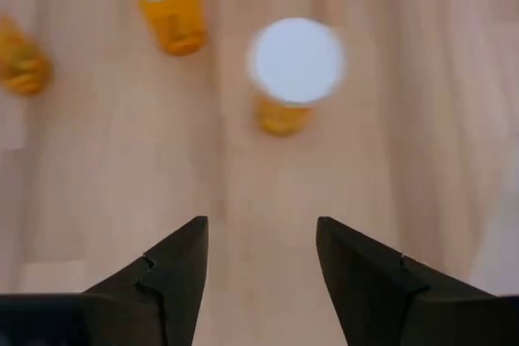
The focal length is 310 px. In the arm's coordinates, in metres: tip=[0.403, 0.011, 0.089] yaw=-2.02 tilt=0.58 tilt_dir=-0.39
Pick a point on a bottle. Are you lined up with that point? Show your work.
Bottle: at (295, 54)
Where the gripper would land: (261, 235)
Offset right in the picture ≈ 0.016 m
Offset up in the picture ≈ 0.084 m
Picture right, in the arm's axes = (cos(yaw), sin(yaw)) = (cos(-2.02), sin(-2.02)) = (-0.434, -0.901)
Picture up, in the arm's axes = (-sin(yaw), cos(yaw)) = (0.901, -0.434)
Move = offset right × picture right + offset up × picture up = 0.016 × (-0.434, -0.901) + 0.084 × (0.901, -0.434) = (0.069, -0.051) m
New position = tip + move = (0.403, 0.011) + (0.069, -0.051) = (0.472, -0.040) m
Length of the move = √(0.069² + (-0.051)²) = 0.086 m
Lined up (within 0.02 m)? 0.086 ≥ 0.02, so no
